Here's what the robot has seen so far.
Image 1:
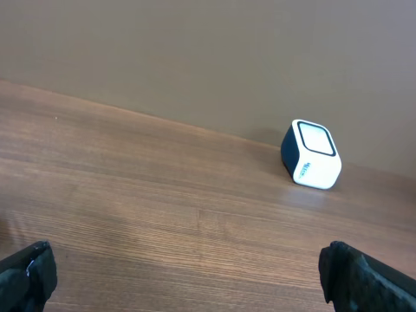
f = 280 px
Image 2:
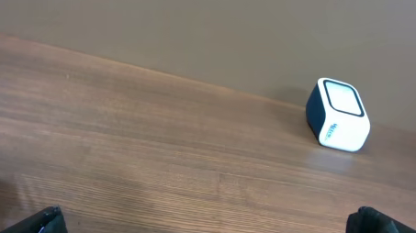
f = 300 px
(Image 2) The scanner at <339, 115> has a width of 5 inches.
